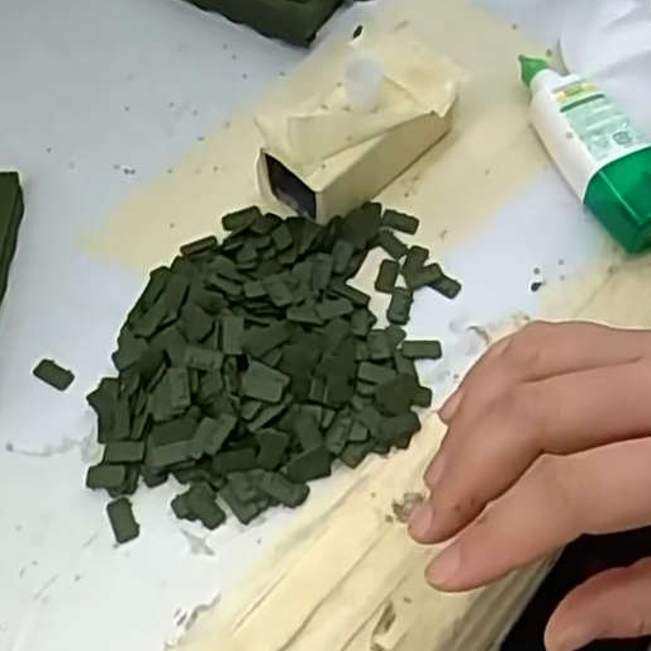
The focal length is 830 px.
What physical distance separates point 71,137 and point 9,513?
156 millimetres

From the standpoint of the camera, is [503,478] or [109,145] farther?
[109,145]

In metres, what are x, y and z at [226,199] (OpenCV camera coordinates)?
(-0.039, -0.049, 0.328)

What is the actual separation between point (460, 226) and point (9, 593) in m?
0.201

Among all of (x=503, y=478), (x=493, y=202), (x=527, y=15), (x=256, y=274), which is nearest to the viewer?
(x=503, y=478)

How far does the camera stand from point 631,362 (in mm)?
215

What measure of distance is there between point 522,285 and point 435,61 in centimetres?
9.2

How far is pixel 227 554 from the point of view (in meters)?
0.264

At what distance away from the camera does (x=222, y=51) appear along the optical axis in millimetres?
366

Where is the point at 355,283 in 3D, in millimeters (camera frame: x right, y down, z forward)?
(11, -16, 306)

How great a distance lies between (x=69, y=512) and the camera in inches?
10.70

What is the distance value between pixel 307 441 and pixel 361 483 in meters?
0.023

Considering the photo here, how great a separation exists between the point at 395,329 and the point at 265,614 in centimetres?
10.6

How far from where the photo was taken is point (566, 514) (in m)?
0.194

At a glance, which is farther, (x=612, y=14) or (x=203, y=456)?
(x=612, y=14)

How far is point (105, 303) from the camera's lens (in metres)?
0.307

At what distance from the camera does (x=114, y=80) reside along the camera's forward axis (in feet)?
1.188

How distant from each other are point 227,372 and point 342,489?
53mm

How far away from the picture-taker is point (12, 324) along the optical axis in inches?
12.01

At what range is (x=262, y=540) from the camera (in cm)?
26.5

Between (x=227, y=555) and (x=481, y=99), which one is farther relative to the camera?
(x=481, y=99)

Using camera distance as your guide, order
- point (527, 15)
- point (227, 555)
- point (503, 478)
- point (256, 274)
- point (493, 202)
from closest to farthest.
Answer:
point (503, 478), point (227, 555), point (256, 274), point (493, 202), point (527, 15)

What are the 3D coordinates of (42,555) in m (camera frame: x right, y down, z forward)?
(-0.089, 0.072, 0.266)
